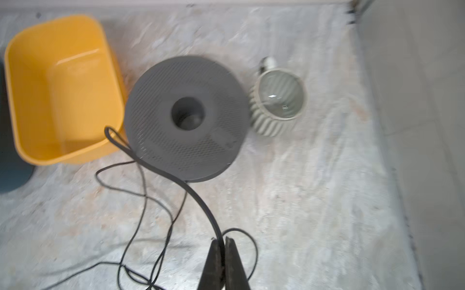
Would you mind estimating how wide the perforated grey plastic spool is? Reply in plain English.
I'd put it at 19.8 centimetres.
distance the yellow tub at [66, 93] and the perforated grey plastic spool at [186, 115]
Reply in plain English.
About 26.0 centimetres, straight-line.
